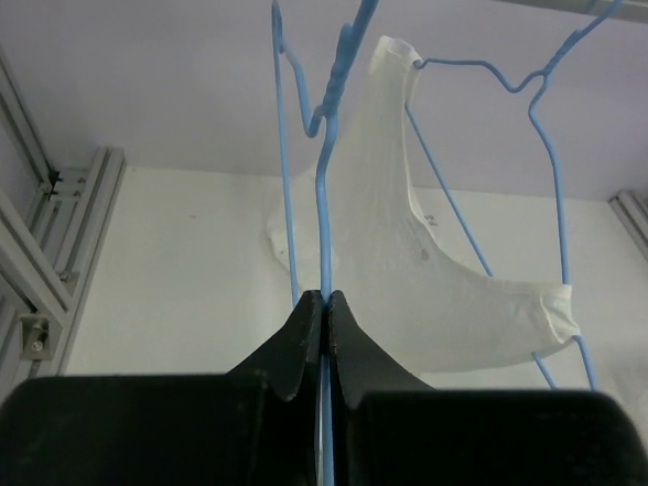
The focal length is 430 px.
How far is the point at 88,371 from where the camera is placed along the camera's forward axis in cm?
53.3

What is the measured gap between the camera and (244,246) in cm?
68.5

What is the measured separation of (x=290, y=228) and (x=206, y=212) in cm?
16.1

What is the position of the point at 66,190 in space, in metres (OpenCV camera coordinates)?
(-0.428, -0.088, 0.707)

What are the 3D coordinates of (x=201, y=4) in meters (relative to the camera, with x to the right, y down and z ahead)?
(-0.153, -0.296, 0.532)

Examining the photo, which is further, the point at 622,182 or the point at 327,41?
the point at 622,182

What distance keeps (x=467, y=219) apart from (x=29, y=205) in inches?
29.79

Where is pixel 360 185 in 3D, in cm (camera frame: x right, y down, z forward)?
(4.6, -7.1, 53.8)

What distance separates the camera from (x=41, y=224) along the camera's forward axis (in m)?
0.671

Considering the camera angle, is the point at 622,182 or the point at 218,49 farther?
the point at 622,182

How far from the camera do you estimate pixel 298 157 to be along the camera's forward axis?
752 millimetres

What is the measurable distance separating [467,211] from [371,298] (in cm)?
38.9

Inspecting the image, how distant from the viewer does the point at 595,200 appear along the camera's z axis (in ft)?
2.999

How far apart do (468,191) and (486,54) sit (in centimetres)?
29.7

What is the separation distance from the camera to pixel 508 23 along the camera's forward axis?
1.904ft

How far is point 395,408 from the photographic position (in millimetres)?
32

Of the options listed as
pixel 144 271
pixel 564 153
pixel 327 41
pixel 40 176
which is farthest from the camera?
pixel 564 153

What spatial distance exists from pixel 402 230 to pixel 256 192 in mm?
357

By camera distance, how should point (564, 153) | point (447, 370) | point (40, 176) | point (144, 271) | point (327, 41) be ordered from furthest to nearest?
point (564, 153), point (40, 176), point (144, 271), point (327, 41), point (447, 370)

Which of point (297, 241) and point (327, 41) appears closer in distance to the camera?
point (327, 41)

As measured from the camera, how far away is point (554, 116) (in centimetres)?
72.2

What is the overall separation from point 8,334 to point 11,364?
0.178 ft

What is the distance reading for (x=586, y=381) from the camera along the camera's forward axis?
651mm
